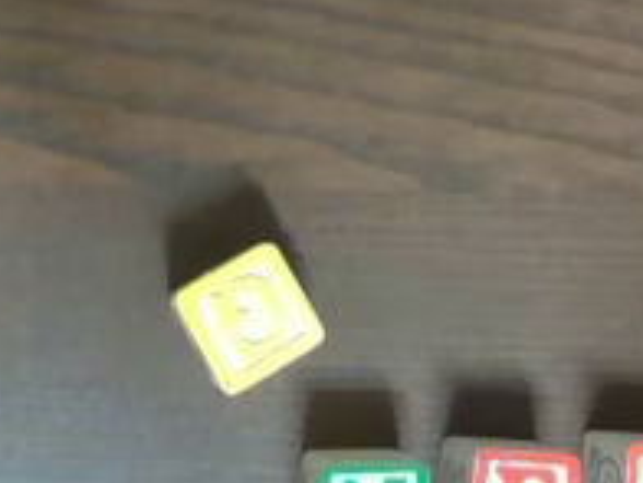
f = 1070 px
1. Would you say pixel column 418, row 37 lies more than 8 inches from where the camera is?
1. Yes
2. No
1.
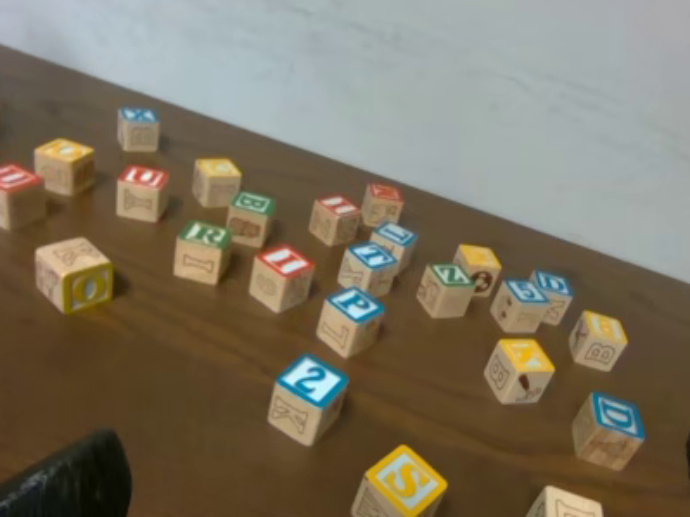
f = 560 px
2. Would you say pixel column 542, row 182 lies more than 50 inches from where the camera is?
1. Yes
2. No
2.
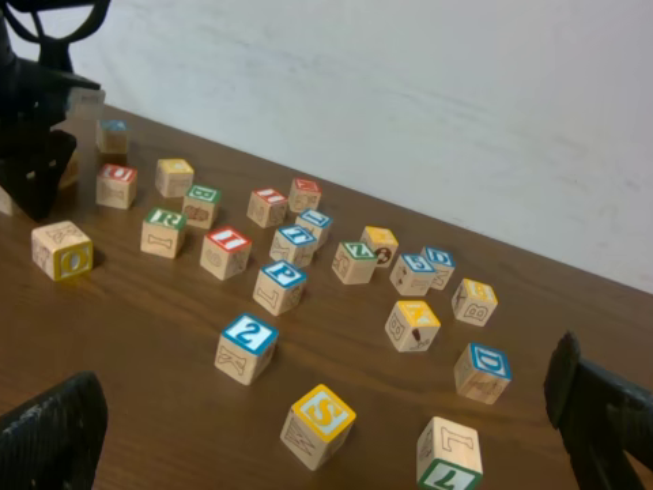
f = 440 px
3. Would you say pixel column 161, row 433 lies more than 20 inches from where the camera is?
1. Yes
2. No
2.
